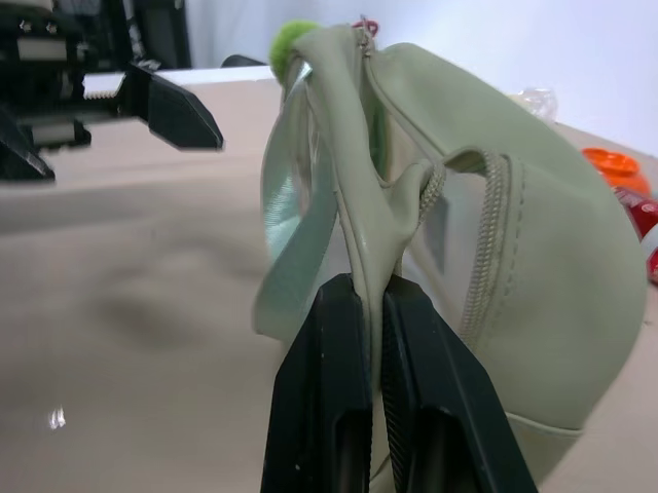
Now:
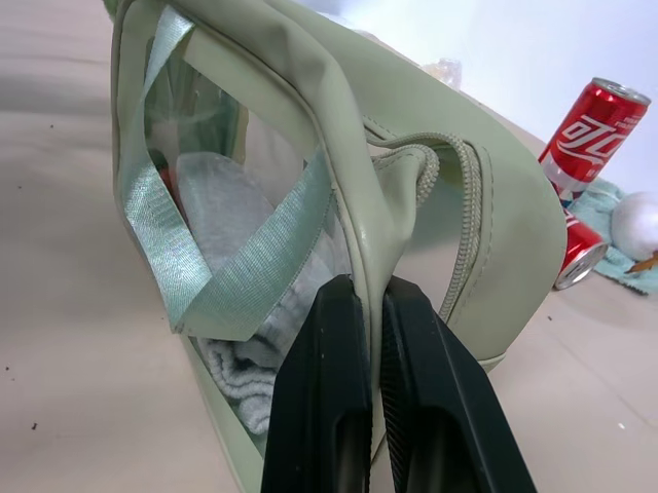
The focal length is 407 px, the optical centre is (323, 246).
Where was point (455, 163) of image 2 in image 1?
moved
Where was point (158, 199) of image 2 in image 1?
hidden
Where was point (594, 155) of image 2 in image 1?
out of view
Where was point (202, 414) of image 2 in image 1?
out of view
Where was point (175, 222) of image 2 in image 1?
hidden
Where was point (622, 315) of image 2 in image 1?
out of view
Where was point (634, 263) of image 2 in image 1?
out of view
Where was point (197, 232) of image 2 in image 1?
hidden
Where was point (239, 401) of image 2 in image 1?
out of view
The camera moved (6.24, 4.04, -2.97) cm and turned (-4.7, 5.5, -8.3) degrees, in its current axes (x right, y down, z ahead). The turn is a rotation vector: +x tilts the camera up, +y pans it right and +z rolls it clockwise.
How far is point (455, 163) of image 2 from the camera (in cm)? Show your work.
In image 1: it moved, so can't triangulate
Estimated depth ≈ 10.1 cm
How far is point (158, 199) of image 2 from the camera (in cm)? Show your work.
In image 1: hidden, so can't triangulate
Estimated depth ≈ 18.5 cm
